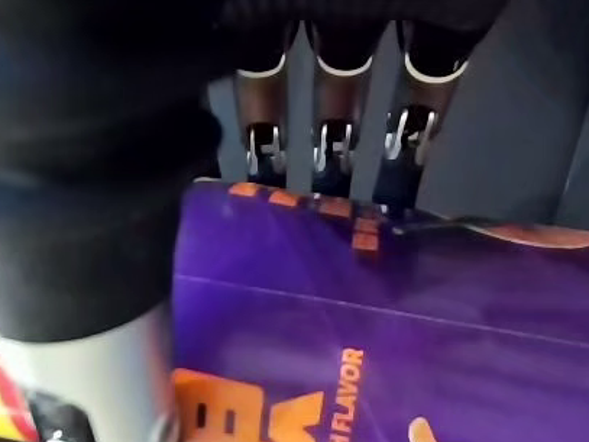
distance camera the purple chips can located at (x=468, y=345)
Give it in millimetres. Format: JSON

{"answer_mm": 85}

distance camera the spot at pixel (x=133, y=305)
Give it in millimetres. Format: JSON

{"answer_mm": 59}

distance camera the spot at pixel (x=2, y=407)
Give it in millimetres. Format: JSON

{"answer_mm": 92}

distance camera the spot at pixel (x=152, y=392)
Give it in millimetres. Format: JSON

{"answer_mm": 70}

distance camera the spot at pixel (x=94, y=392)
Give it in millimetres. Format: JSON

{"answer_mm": 64}

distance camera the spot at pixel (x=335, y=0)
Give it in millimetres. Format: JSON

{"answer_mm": 67}

